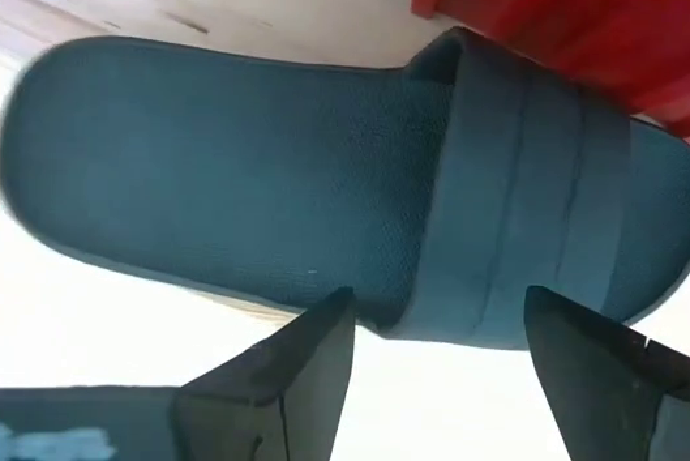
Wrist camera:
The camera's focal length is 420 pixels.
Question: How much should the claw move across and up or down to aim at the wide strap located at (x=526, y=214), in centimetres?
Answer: Right by 2.5 centimeters, up by 1.6 centimeters

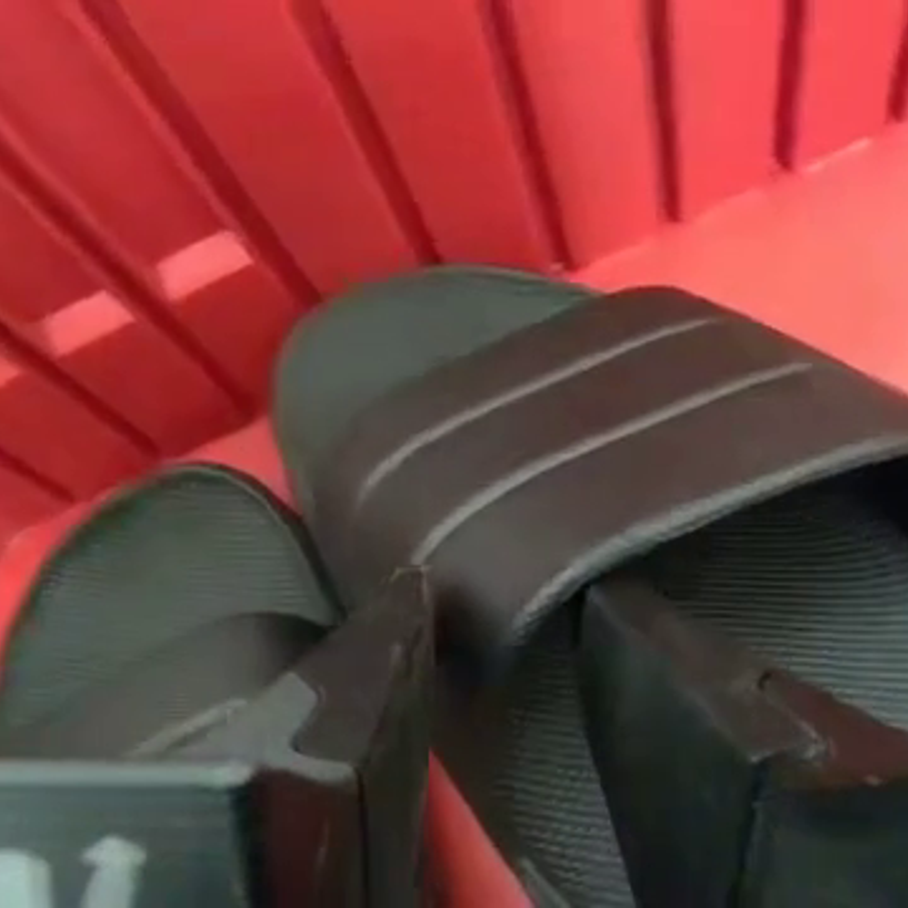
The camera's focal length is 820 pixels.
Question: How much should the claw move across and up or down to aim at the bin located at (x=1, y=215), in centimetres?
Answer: Left by 9.8 centimeters, up by 4.6 centimeters

